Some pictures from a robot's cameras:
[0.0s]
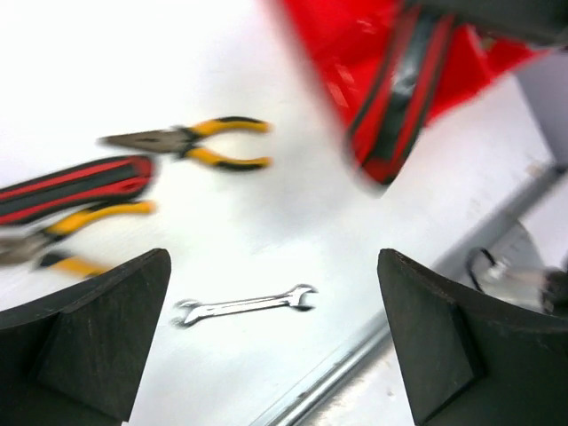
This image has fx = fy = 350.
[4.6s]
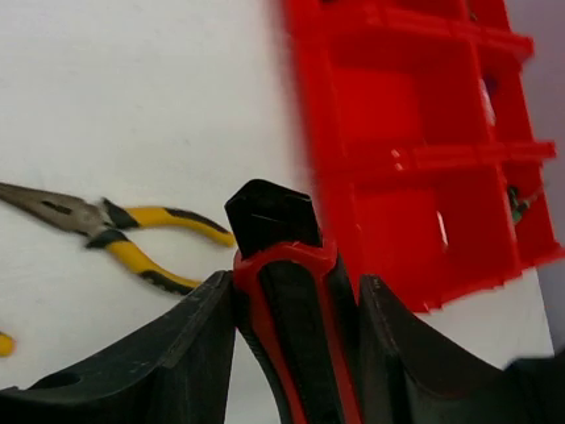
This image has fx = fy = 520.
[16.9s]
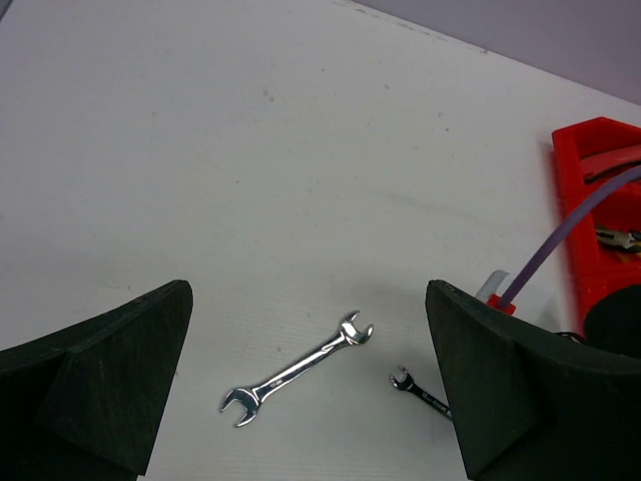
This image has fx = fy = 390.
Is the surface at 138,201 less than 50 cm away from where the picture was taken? yep
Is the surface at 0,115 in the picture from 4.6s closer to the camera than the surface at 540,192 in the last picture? yep
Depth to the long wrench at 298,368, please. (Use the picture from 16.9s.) approximately 38.1 cm
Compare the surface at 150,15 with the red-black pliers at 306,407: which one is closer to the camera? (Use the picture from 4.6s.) the red-black pliers at 306,407
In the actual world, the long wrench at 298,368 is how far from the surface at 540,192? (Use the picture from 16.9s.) approximately 44.6 cm
